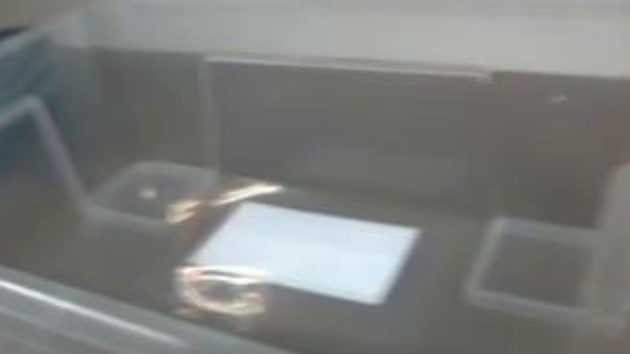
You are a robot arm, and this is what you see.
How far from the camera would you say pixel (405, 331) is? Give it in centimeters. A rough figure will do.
Approximately 35 cm.
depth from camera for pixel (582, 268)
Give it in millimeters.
Around 379 mm.
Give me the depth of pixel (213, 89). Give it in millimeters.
The depth is 478 mm.
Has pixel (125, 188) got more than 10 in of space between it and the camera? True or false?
True.
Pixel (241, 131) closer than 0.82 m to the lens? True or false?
True.
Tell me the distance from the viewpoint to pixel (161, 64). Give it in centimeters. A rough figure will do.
About 49 cm.
